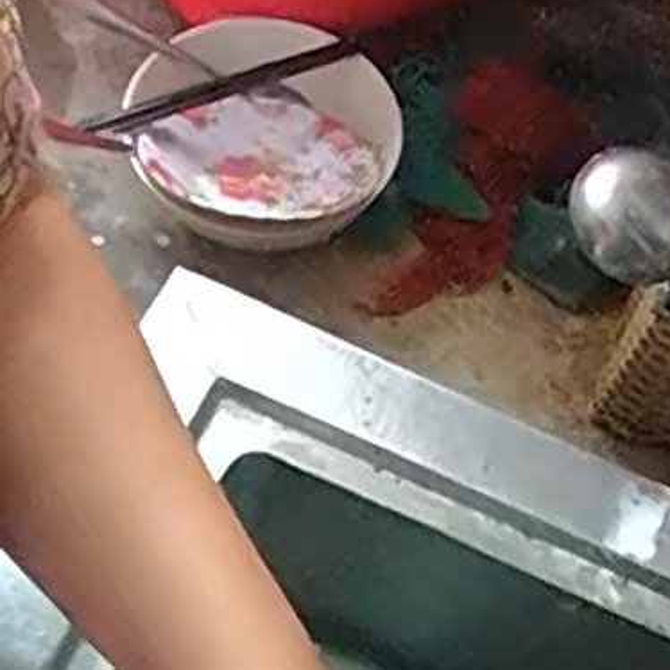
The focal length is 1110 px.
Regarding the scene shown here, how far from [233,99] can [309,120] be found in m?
0.054

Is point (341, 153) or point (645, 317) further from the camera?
point (341, 153)

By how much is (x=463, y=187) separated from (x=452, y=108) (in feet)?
0.181

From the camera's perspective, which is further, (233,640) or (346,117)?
(346,117)

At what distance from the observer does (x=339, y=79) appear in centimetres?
75.5

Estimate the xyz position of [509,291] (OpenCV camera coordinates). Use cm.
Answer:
(12.0, -3.0, 75.4)

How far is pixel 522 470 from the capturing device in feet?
1.901

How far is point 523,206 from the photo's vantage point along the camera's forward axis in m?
0.755

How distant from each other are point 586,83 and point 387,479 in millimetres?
357

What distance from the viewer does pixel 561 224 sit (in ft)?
2.431

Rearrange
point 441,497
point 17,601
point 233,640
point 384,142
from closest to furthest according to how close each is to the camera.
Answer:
point 233,640 < point 17,601 < point 441,497 < point 384,142

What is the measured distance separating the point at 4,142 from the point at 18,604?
0.855 feet

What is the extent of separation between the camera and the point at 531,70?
763 mm

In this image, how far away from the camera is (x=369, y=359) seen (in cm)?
60.3

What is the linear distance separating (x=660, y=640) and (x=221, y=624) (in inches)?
12.36

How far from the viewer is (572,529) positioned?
0.569 meters

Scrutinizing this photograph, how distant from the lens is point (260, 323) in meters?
0.607

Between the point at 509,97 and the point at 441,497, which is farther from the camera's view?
the point at 509,97

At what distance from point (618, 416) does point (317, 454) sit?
22.4cm

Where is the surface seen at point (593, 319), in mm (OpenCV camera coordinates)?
(172, -10, 729)

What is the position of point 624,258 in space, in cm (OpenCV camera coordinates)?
(13.9, -3.6, 52.8)

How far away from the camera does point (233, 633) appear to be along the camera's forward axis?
0.314m

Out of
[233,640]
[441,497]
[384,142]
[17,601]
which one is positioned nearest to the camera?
[233,640]
